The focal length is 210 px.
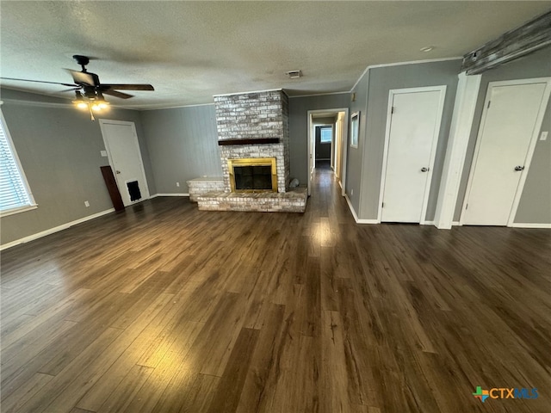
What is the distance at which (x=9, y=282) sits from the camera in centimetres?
244

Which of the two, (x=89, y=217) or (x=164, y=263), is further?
(x=89, y=217)

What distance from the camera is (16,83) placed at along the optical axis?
3.03 m

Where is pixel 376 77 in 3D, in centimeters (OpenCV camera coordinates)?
(148, -188, 304)

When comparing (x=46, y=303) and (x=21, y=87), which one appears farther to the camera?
(x=21, y=87)

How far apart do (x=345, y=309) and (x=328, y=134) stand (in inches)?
463

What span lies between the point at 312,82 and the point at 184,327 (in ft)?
13.6

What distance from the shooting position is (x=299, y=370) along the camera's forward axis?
1373 mm

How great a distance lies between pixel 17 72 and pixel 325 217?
4861 millimetres

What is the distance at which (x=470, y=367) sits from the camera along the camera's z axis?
1356mm

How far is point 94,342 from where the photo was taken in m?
1.65

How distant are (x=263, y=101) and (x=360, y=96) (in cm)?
189

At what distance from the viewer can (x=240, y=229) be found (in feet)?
12.1

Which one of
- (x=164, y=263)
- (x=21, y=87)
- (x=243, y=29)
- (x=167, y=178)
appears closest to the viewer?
(x=243, y=29)

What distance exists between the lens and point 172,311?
1.92 m

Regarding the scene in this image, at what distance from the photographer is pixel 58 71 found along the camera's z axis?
2.70m

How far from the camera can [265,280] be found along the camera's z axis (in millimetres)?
2289

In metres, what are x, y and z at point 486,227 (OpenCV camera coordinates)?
(3.37, 0.34, 3.32)

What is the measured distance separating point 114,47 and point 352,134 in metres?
4.02

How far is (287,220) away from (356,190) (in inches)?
56.0

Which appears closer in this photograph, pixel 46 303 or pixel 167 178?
pixel 46 303

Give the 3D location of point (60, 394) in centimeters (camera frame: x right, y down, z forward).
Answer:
(-134, 117, 130)

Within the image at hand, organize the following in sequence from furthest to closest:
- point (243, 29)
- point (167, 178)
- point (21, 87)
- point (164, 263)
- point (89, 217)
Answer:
1. point (167, 178)
2. point (89, 217)
3. point (21, 87)
4. point (164, 263)
5. point (243, 29)
